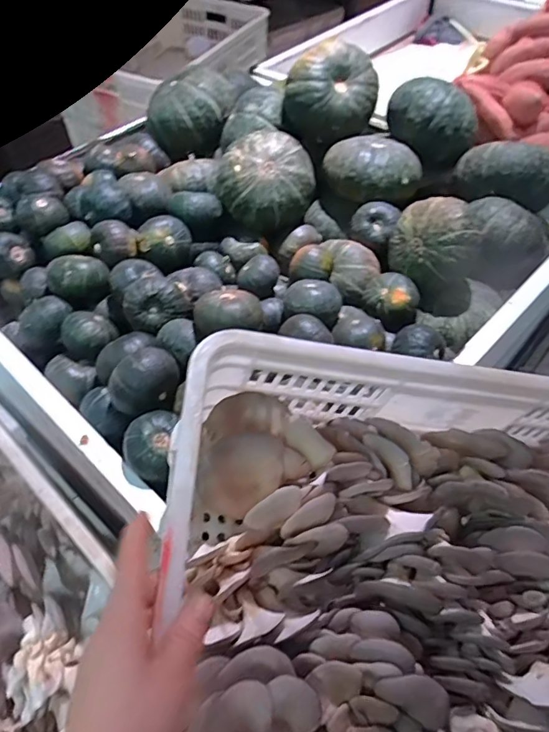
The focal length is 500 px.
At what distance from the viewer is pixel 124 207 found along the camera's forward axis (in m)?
0.903

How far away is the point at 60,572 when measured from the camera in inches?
24.63

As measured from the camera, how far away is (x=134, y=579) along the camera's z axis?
1.069ft

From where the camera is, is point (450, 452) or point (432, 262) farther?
point (432, 262)

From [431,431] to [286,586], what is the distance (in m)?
0.261

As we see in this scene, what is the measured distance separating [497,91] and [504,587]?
1016 mm

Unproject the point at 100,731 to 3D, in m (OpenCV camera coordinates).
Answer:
(-0.091, 0.191, 0.260)

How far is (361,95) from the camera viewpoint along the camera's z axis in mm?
977

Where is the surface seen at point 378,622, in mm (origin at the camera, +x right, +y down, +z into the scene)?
(93, 230, 445)

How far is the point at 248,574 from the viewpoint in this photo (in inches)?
17.22

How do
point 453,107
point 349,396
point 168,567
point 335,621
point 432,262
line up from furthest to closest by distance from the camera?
point 453,107 → point 432,262 → point 349,396 → point 335,621 → point 168,567

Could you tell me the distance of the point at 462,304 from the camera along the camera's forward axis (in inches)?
34.27

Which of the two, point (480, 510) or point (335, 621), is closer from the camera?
point (335, 621)

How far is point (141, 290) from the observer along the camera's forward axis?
0.749 meters

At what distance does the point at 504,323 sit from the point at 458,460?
72.2cm

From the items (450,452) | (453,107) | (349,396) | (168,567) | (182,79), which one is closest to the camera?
(168,567)

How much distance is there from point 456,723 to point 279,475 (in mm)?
275

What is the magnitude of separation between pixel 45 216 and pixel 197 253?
0.272 metres

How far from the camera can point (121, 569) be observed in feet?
1.071

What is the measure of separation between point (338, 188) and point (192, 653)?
86.6 cm

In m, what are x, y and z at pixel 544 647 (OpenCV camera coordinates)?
(0.266, 0.278, 0.489)

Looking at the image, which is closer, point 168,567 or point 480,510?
point 168,567

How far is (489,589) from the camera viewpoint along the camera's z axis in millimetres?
547
